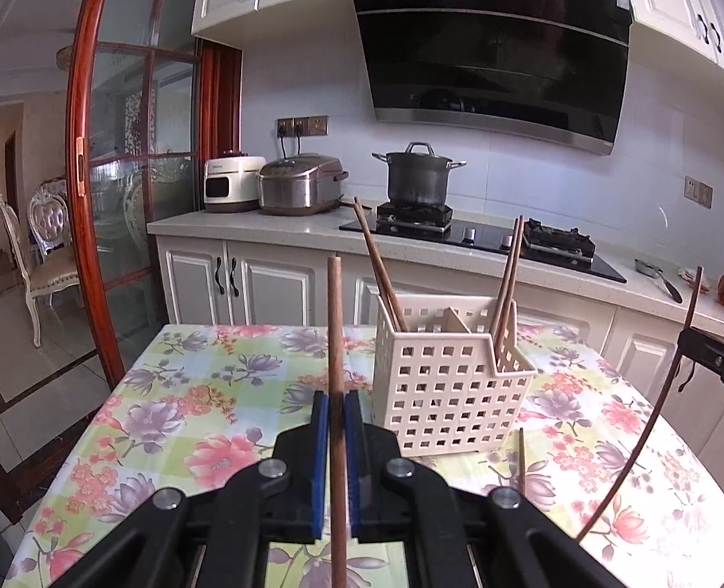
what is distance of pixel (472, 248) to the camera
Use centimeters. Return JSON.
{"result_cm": 81.6}
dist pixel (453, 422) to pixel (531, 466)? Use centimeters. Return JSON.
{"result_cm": 11.9}
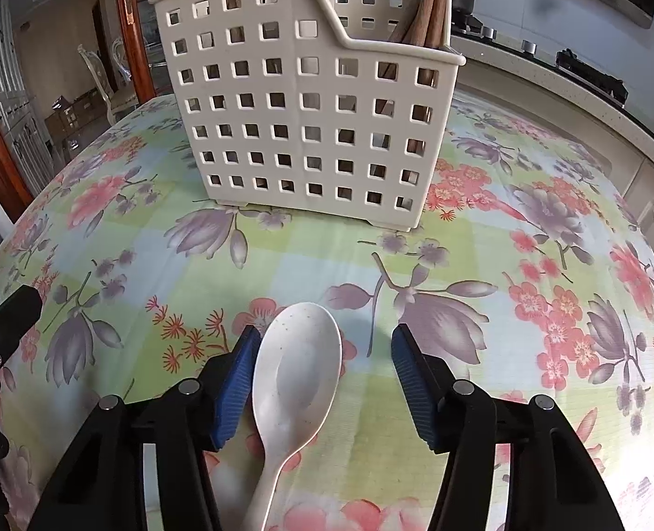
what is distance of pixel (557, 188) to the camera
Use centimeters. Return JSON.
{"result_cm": 21.7}
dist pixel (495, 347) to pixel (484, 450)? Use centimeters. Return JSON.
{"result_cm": 8.9}
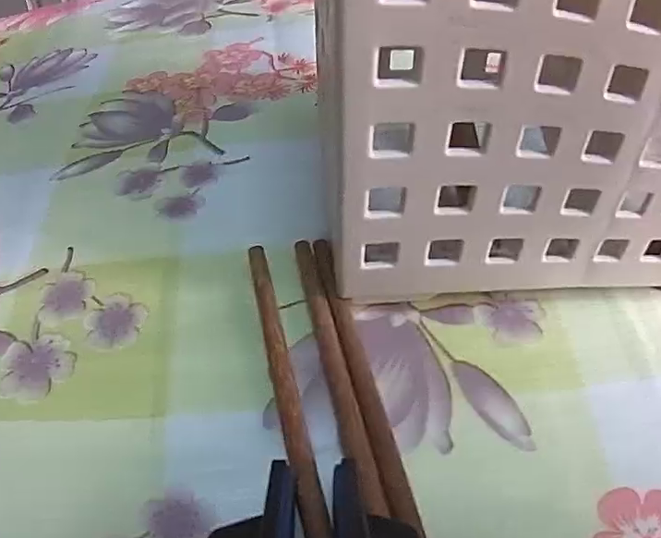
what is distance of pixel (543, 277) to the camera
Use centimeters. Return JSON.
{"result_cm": 15.7}
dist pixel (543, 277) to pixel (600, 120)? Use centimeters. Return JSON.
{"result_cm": 5.5}
